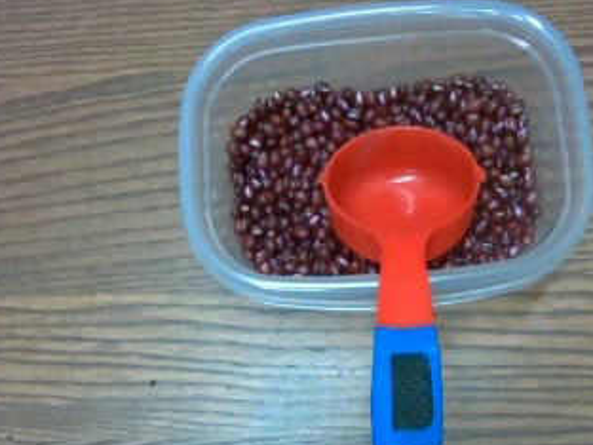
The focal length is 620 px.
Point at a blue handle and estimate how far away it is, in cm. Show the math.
Position in the image: (405, 394)
Endpoints: (373, 391), (441, 391)
Apparent size = 441 − 373 = 68 px
Physical size ≈ 2.2 cm
Distance = focal length × physical size ÷ apparent size = 620 × 2.2 ÷ 68 = 20.1 cm
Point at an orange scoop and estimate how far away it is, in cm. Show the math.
Position in the image: (401, 177)
Endpoints: (328, 198), (452, 245)
Apparent size = √((452 − 328)² + (245 − 198)²) = 133 px
Physical size ≈ 5.7 cm
Distance = focal length × physical size ÷ apparent size = 620 × 5.7 ÷ 133 = 26.6 cm
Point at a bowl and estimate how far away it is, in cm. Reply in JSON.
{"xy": [363, 46], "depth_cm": 25.6}
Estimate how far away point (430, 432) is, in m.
0.193
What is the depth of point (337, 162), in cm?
26.4
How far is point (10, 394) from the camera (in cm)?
30.7
